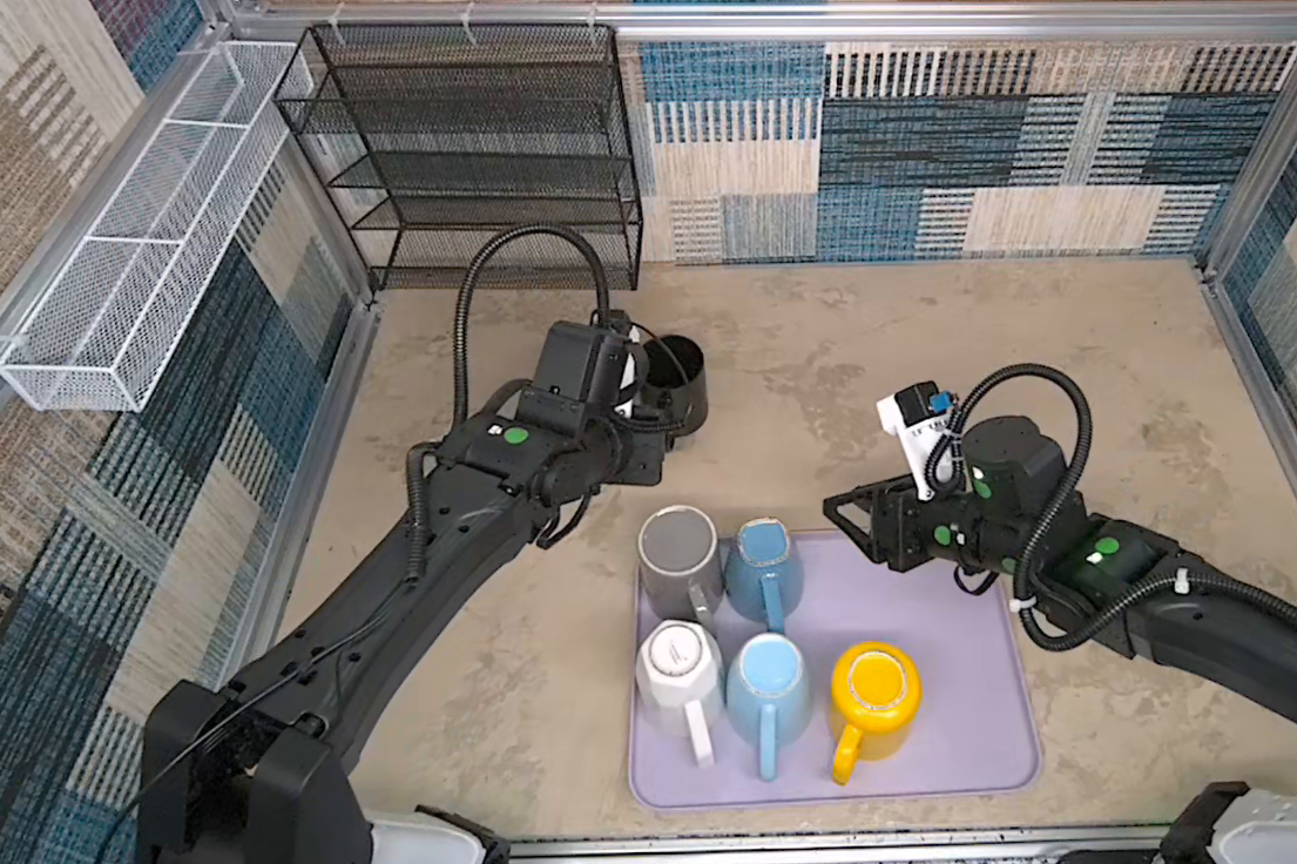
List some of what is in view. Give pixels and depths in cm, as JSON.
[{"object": "teal blue patterned mug", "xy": [763, 576], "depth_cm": 84.8}, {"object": "black wire mesh shelf rack", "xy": [457, 155], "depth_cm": 112.2}, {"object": "white mug", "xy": [679, 676], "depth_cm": 76.9}, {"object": "white wire mesh basket", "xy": [133, 279], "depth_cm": 95.8}, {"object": "grey mug", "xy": [677, 548], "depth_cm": 84.6}, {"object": "yellow mug", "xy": [878, 688], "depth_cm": 77.1}]
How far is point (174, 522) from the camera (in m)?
0.869
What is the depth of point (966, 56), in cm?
103.9
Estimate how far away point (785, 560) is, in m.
0.847
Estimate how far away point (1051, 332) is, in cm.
119.1
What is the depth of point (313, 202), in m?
1.129
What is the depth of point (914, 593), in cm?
92.8
